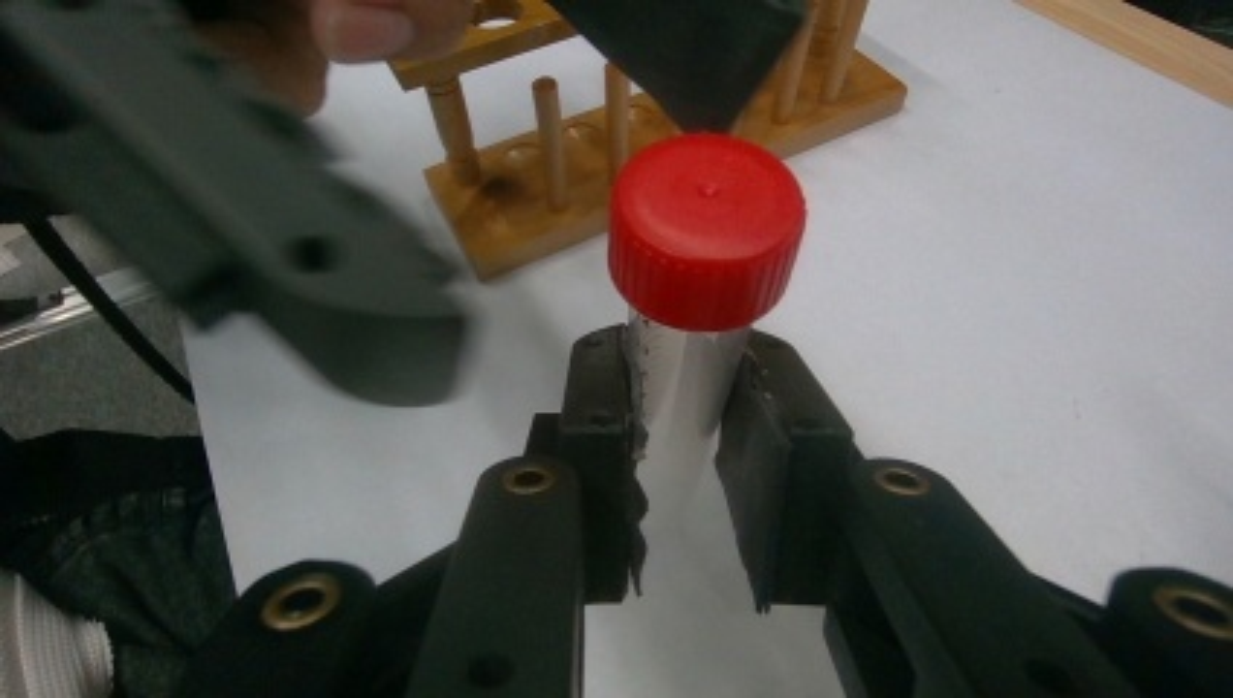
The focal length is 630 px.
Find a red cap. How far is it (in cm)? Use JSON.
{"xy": [708, 202], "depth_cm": 5.4}
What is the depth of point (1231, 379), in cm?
23.5
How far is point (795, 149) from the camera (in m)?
0.313
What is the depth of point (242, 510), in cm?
21.8
